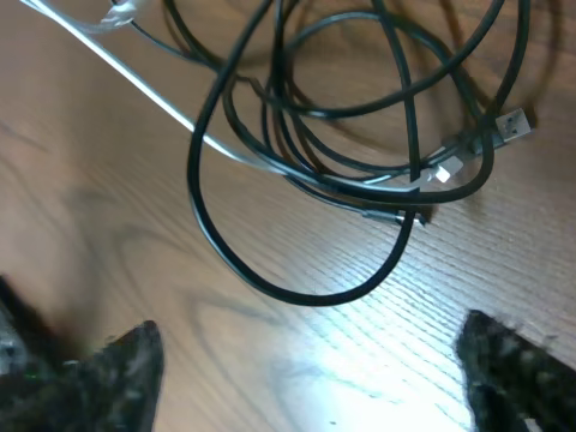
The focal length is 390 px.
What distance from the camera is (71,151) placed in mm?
422

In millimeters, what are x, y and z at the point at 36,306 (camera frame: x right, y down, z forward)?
(-302, 109, 475)

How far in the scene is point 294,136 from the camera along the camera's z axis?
10.13 inches

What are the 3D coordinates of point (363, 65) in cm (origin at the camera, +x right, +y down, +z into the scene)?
(4.5, -8.9, 22.9)

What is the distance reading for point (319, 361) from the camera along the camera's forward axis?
251 millimetres

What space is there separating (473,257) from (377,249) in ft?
0.172

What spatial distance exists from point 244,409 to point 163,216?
0.168 metres

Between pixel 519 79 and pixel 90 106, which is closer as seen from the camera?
pixel 519 79

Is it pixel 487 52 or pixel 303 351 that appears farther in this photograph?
pixel 303 351

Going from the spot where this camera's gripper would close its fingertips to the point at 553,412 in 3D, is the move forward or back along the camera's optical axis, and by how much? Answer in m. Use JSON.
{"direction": "back", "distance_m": 0.037}

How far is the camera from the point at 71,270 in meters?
0.428

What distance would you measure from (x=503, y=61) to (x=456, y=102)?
28 millimetres

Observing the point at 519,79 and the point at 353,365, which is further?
the point at 353,365

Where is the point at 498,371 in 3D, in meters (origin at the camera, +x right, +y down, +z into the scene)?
(0.040, 0.030, 0.072)

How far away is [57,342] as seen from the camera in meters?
0.449

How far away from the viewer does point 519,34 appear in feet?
0.596

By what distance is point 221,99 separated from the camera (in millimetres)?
297

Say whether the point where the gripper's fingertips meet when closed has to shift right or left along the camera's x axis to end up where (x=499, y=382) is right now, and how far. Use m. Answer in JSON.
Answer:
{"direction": "right", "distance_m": 0.037}

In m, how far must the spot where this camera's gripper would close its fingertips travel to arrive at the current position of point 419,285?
0.138

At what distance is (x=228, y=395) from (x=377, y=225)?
0.179 meters

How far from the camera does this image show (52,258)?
45.1 cm

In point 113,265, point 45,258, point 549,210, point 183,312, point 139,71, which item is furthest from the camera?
point 45,258

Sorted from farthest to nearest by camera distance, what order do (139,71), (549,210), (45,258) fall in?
1. (45,258)
2. (139,71)
3. (549,210)

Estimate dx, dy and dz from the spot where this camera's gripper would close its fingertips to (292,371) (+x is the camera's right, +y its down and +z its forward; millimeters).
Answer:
(0, 71, 169)

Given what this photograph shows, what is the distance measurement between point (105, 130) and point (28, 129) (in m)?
0.166

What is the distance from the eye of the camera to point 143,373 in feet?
0.304

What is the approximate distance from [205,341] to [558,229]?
0.251 metres
